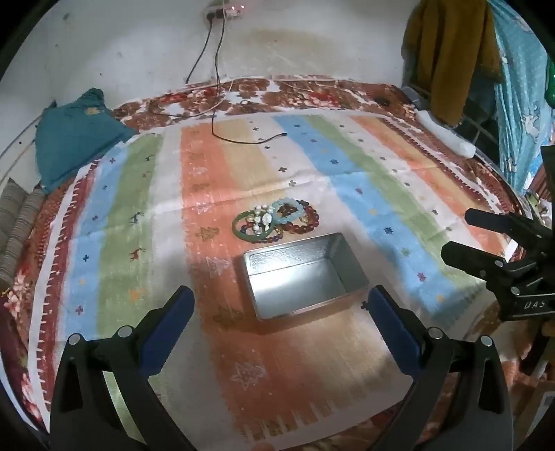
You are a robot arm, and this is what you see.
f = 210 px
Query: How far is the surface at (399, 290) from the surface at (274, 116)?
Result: Approx. 68.6 cm.
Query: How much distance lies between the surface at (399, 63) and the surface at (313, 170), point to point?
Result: Approx. 126.4 cm.
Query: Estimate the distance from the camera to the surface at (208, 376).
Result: Approx. 20.4 cm.
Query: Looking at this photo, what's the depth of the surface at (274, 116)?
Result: Approx. 70.1 cm.
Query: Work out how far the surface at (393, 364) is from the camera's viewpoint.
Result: Approx. 21.7 cm.
